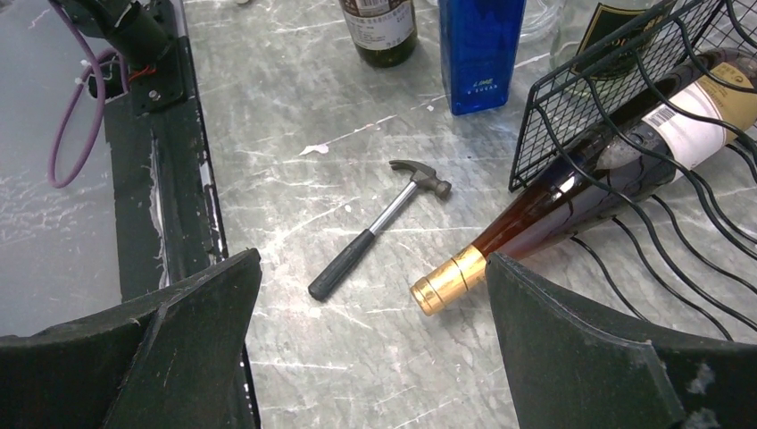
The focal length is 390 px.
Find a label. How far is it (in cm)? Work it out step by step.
Location: (379, 18)
Endpoints: (347, 25), (414, 25)
Apparent size = 414 - 347 = 67 px
Real size: about 7.1 cm
Depth = focal length * real size / apparent size = 390 * 7.1 / 67 = 41.3 cm
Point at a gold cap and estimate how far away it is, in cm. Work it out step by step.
Location: (458, 274)
Endpoints: (418, 303), (483, 257)
Apparent size = sqrt((483 - 418)^2 + (303 - 257)^2) = 80 px
Real size: about 6.1 cm
Depth = focal length * real size / apparent size = 390 * 6.1 / 80 = 29.7 cm
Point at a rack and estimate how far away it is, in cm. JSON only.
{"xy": [694, 273], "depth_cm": 32.1}
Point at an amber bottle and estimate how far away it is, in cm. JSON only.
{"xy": [561, 206], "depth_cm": 29.9}
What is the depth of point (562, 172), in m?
0.307
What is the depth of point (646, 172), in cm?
28.8
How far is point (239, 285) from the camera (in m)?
0.129
